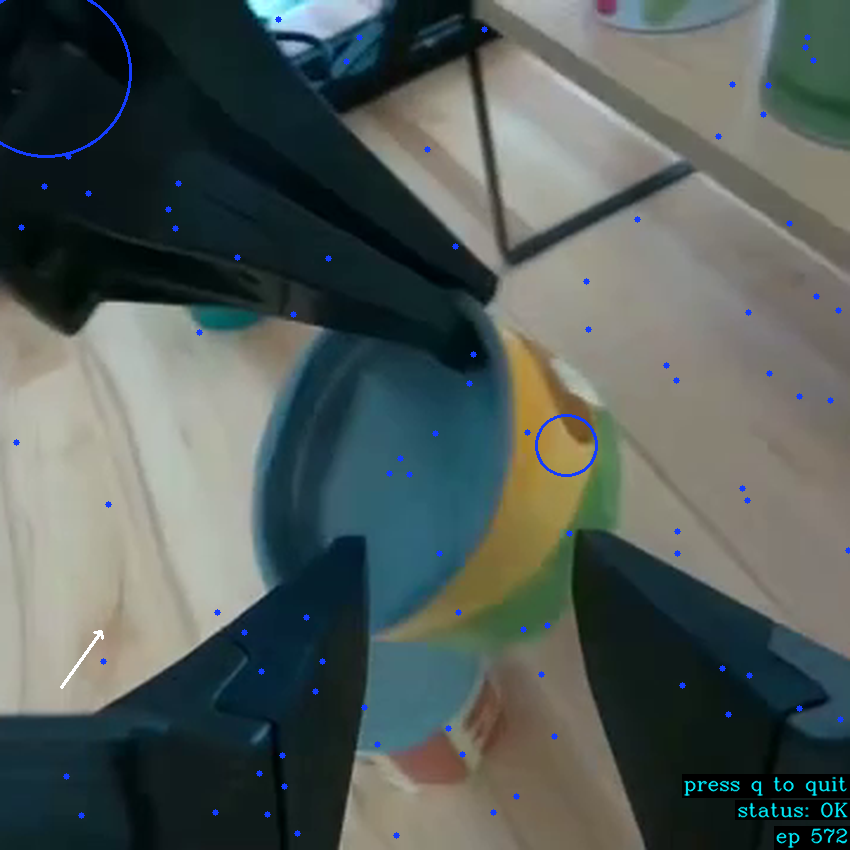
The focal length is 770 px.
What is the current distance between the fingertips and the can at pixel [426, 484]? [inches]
Something like 1.3 inches.

